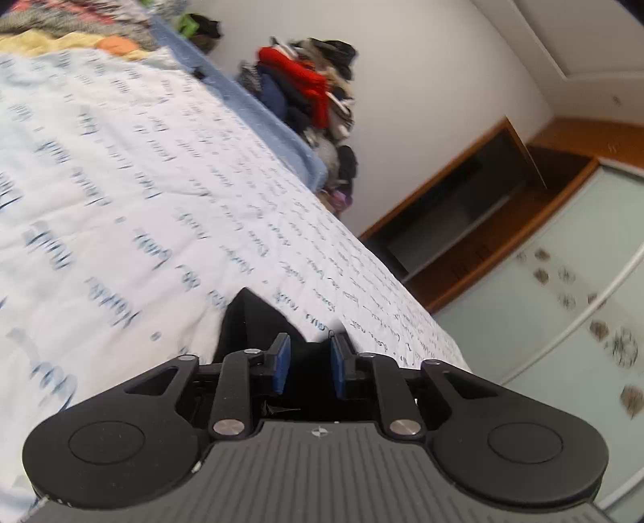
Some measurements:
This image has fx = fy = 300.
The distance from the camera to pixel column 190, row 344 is 18.5 centimetres.
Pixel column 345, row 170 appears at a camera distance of 224.4 centimetres.
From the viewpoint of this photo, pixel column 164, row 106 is 37.6 centimetres away.
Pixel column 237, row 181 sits 41.6 centimetres from the camera.
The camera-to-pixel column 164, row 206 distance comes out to 25.0 centimetres.
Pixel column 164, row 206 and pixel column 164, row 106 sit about 25.4 centimetres from each other.
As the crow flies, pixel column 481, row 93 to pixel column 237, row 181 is 270.6 centimetres.
